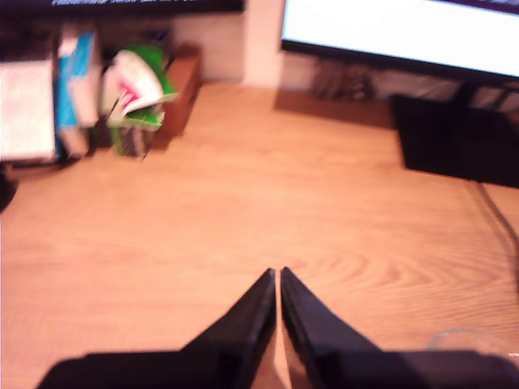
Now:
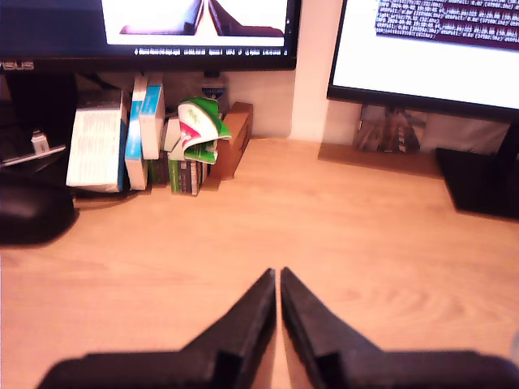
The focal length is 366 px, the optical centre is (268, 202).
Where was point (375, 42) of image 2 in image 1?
out of view
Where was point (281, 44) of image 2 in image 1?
out of view
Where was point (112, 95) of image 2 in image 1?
[37, 45]
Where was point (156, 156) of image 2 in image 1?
[95, 122]
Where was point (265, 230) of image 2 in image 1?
[217, 198]
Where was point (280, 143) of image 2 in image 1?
[233, 92]
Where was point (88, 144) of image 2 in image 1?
[16, 108]
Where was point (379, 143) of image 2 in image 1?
[336, 91]
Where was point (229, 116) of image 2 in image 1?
[175, 65]
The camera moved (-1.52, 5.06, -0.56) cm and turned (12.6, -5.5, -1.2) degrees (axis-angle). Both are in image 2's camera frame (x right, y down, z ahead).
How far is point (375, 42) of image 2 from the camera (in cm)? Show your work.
Same point in image 1: out of view, so can't triangulate
Depth by eye ≈ 40.6 cm
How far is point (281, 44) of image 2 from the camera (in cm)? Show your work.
Same point in image 1: out of view, so can't triangulate
Depth by eye ≈ 46.8 cm
